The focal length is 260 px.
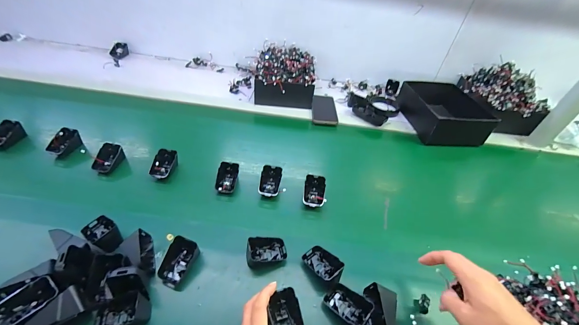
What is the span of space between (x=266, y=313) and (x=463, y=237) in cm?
99.6

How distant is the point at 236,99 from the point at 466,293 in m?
0.743

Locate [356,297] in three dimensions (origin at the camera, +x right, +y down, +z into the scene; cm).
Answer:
(10.3, 20.8, 40.4)

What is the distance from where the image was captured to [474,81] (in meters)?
0.879

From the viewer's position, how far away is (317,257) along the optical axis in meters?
0.464

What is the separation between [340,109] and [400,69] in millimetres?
293

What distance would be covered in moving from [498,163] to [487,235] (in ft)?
1.008

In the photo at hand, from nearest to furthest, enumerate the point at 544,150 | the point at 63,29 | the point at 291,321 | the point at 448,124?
1. the point at 291,321
2. the point at 448,124
3. the point at 544,150
4. the point at 63,29

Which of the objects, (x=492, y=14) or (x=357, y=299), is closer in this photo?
(x=357, y=299)

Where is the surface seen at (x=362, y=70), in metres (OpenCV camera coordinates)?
(0.265, -0.338, 0.957)

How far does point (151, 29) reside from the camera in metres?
1.083

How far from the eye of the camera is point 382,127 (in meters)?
0.800

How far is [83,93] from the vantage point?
1025mm

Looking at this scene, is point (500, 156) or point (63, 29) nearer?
point (500, 156)

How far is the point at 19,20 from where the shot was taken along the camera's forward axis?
38.69 inches

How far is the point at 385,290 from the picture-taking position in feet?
1.310

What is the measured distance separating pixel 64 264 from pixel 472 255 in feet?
4.061

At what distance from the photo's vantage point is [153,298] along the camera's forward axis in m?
0.406

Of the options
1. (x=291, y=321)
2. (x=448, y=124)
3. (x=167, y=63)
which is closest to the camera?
(x=291, y=321)

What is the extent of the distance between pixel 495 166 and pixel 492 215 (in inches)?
8.65

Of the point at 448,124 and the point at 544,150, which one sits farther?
the point at 544,150

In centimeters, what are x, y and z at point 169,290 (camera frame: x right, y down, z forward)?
(-19.1, 20.4, 41.8)

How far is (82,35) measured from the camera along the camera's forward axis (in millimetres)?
1073
